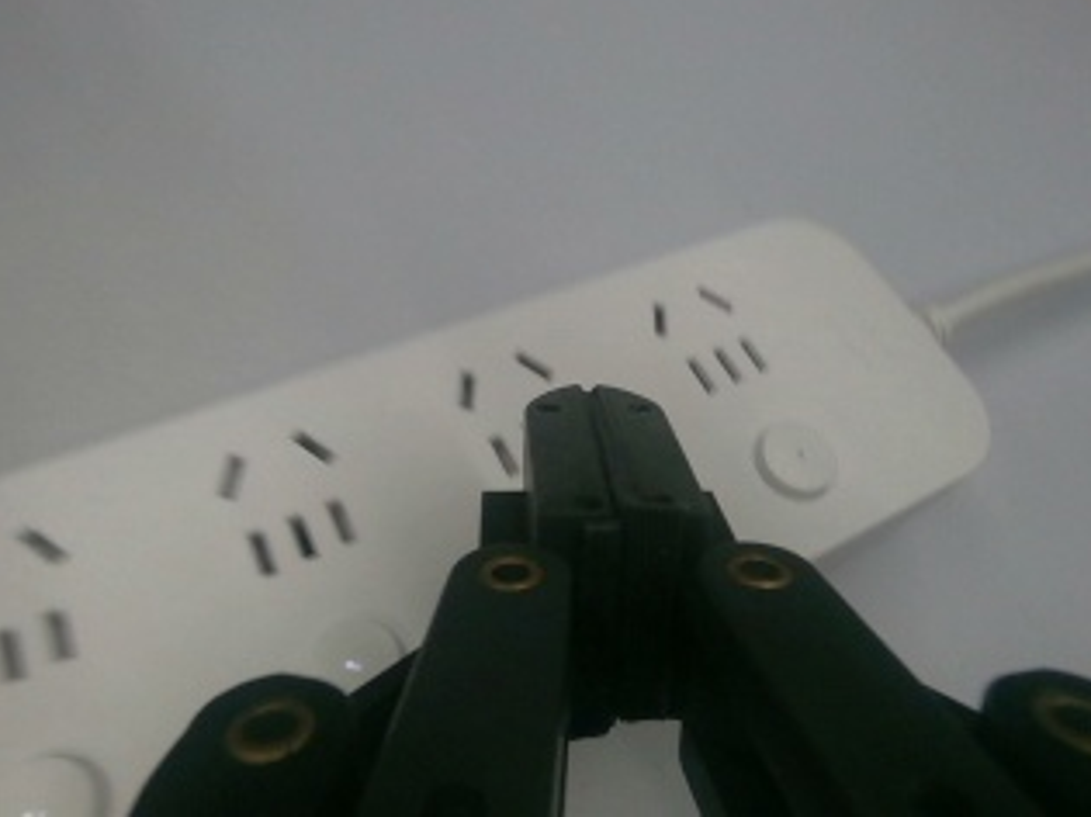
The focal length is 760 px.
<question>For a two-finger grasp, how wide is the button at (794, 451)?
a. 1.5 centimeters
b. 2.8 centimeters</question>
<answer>a. 1.5 centimeters</answer>
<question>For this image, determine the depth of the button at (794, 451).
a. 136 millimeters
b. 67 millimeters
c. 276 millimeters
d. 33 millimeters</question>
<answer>a. 136 millimeters</answer>
